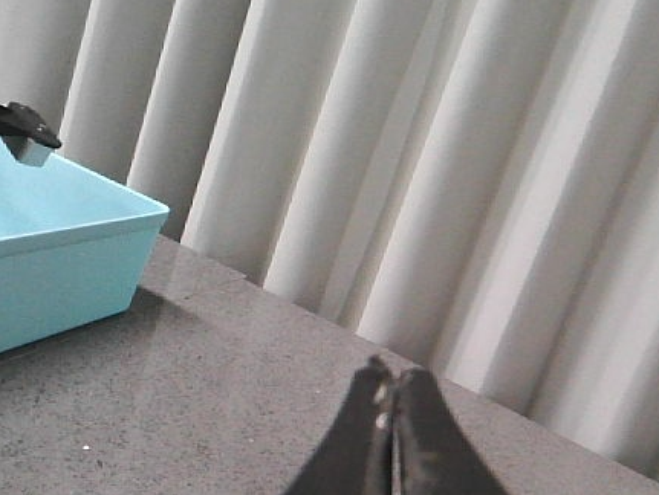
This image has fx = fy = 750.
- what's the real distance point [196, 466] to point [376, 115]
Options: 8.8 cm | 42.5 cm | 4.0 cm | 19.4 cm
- 42.5 cm
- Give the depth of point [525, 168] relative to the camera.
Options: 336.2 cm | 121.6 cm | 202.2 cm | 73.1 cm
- 73.1 cm
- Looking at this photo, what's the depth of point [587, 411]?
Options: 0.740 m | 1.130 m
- 0.740 m
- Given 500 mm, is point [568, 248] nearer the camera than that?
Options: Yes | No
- No
